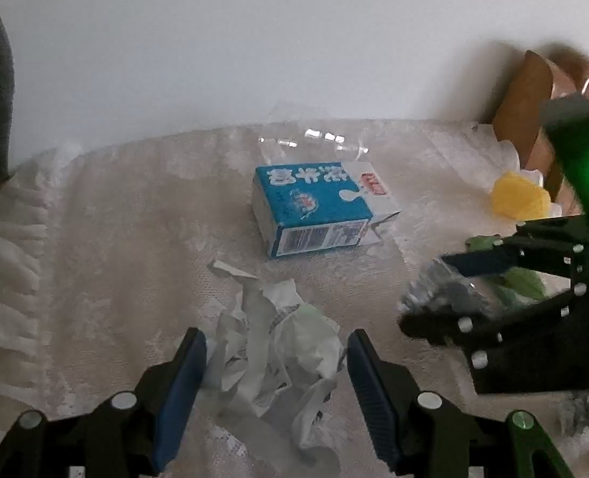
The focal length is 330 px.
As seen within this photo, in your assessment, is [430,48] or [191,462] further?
[430,48]

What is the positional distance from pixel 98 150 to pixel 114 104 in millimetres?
54

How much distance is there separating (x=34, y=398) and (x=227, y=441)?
13.1 centimetres

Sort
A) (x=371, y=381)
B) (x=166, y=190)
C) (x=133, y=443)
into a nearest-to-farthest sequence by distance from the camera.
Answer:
(x=133, y=443) < (x=371, y=381) < (x=166, y=190)

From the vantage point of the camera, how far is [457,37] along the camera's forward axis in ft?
1.185

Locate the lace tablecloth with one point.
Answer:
(109,254)

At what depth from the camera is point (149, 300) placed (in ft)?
0.687

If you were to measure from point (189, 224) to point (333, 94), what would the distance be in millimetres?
245

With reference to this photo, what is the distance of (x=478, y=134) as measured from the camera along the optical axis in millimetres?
474

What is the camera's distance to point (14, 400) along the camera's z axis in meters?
0.136

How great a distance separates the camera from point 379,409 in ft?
0.274

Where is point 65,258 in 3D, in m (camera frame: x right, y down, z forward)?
(-0.180, 0.013, 0.215)

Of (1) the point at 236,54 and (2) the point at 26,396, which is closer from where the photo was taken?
(2) the point at 26,396

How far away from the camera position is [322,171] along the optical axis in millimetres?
263

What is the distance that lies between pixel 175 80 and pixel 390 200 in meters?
0.236

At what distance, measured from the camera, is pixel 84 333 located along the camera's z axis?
183 millimetres

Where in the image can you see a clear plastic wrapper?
(313, 139)

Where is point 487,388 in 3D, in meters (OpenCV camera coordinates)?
(0.092, 0.068, 0.125)

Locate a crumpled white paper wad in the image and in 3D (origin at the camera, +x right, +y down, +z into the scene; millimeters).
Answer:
[281, 372], at (-4, 48, 112)

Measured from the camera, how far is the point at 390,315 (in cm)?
23.7
